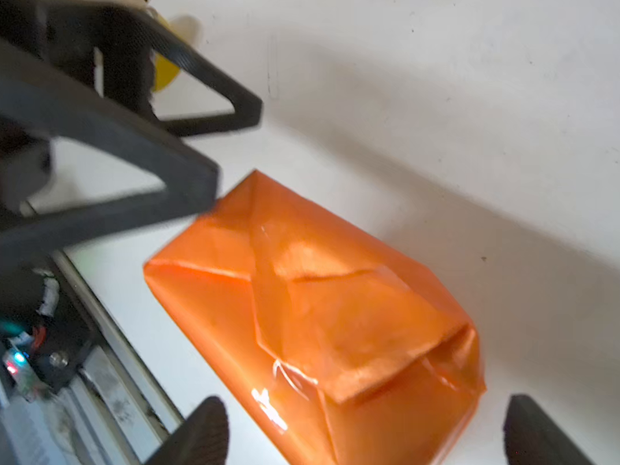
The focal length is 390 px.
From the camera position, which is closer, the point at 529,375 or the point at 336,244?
the point at 336,244

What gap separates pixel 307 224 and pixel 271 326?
41mm

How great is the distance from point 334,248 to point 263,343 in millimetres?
43

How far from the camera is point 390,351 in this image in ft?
0.413

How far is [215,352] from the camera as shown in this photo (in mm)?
163

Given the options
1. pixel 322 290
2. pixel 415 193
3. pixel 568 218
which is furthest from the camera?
pixel 415 193

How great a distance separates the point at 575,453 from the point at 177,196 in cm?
11.5

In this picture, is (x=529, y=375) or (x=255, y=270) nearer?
(x=255, y=270)

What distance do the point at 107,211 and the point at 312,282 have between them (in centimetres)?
7.1

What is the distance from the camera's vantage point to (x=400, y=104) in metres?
0.323

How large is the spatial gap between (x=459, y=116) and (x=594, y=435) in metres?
0.214

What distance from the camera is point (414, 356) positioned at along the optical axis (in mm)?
122

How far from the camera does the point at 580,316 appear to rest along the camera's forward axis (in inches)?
8.42

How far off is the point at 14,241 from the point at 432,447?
5.39 inches

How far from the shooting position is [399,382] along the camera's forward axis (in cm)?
12.9

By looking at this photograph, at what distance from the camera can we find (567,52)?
0.262 meters

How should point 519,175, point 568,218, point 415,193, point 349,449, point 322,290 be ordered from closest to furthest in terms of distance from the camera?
point 349,449 → point 322,290 → point 568,218 → point 519,175 → point 415,193

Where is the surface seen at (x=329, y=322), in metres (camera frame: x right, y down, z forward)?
(0.008, 0.029, 0.141)

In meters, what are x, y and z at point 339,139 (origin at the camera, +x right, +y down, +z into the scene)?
(0.029, -0.079, 0.344)

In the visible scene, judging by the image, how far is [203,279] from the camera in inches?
6.90

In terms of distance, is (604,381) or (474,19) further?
(474,19)

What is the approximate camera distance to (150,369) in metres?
0.371

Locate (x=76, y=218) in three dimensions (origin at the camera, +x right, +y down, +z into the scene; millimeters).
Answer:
(-67, -5, 125)
